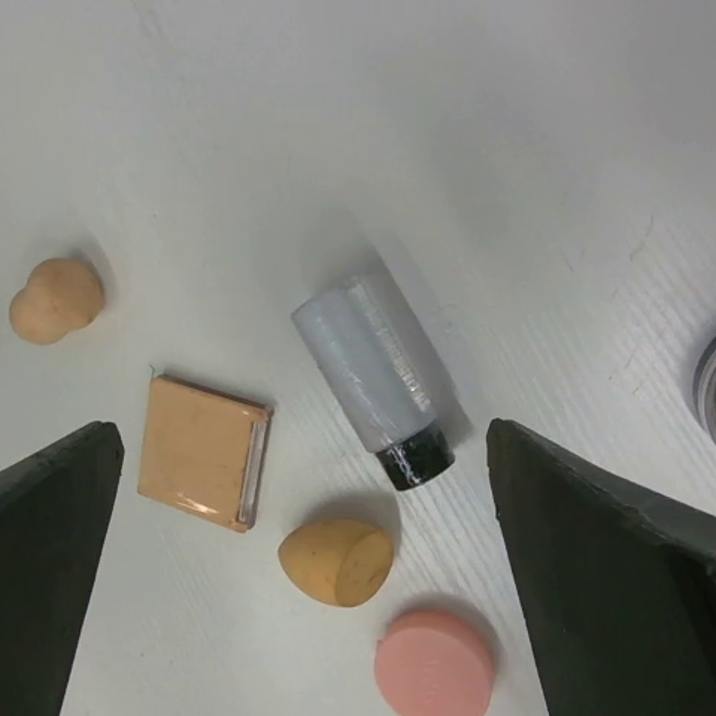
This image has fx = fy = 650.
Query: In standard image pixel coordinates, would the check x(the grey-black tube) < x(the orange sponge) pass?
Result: no
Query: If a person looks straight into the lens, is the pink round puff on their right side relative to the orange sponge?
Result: no
